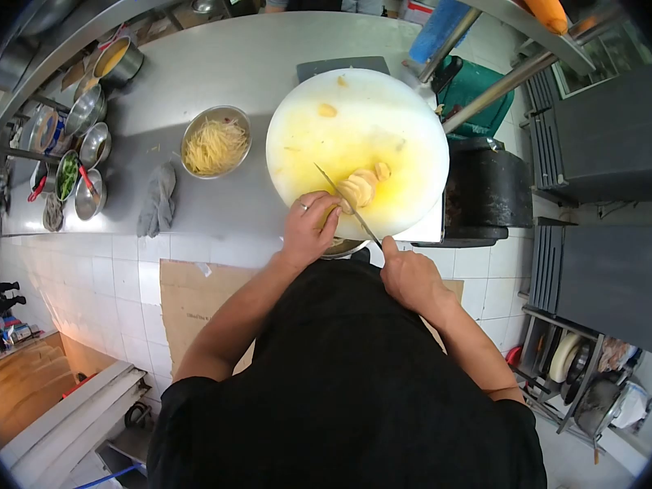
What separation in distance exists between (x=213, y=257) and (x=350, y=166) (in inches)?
44.86

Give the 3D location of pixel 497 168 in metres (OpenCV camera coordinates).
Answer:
(0.464, -0.211, 0.545)

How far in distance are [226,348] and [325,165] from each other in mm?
359

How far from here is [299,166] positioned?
452mm

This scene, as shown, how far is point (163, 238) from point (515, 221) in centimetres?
170.9

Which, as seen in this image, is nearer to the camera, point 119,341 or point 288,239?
point 288,239

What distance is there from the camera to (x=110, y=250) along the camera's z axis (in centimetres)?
122.9

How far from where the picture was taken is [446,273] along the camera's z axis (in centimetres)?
140.1

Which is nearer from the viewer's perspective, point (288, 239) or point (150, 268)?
point (288, 239)

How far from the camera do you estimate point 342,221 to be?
45.1cm

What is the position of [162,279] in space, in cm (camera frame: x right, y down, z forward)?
(-102.6, 21.4, 133.1)

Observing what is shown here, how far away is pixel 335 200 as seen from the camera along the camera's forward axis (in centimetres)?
41.3

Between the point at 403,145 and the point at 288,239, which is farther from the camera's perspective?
the point at 403,145

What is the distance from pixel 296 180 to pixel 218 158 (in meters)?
0.195

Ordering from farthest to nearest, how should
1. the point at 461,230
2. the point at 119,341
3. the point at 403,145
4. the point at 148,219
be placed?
the point at 119,341 > the point at 461,230 > the point at 148,219 > the point at 403,145

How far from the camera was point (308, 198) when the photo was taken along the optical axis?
407mm

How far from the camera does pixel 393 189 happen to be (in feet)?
1.489

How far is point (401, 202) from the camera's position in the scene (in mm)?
456

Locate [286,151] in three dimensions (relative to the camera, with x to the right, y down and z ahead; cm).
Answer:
(-7.4, -17.5, 44.9)

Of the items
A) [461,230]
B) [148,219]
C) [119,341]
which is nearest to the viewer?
[148,219]

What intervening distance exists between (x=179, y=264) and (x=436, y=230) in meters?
1.407

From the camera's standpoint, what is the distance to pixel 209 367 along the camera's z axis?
1.005ft

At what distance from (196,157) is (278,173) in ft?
0.682
